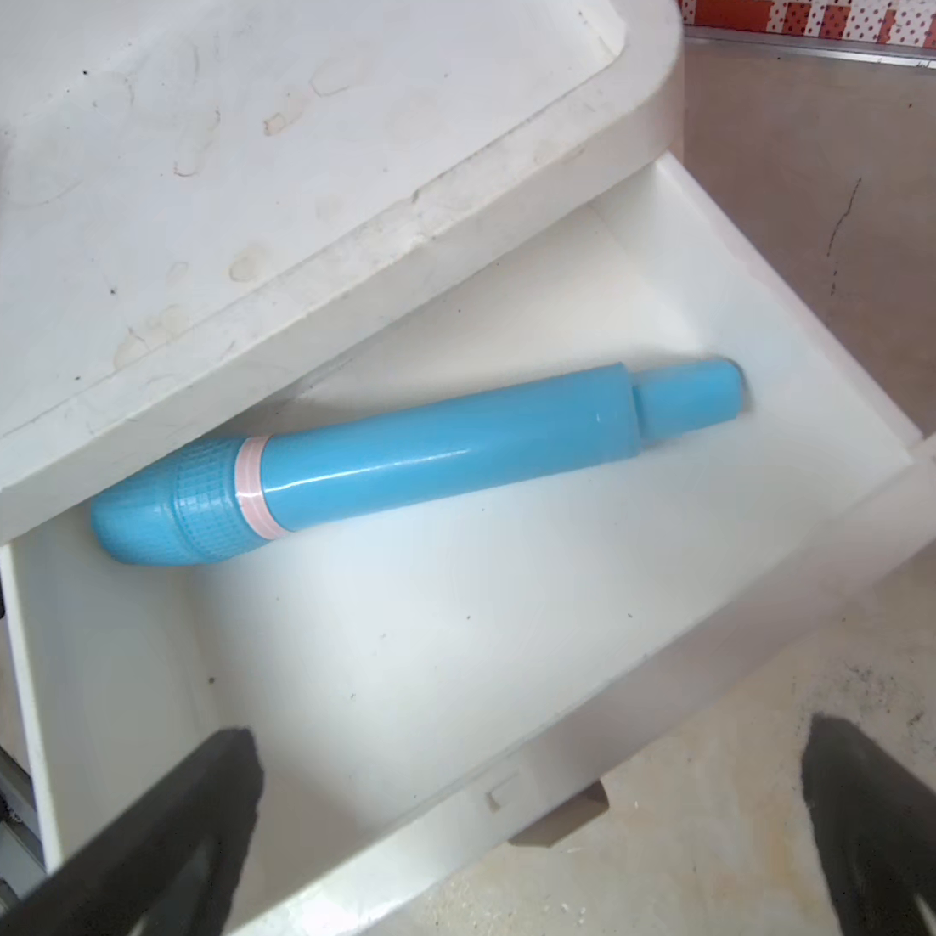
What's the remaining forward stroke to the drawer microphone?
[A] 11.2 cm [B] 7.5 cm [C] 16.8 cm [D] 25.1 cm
[A]
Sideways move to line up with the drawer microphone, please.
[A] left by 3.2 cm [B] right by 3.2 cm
[A]
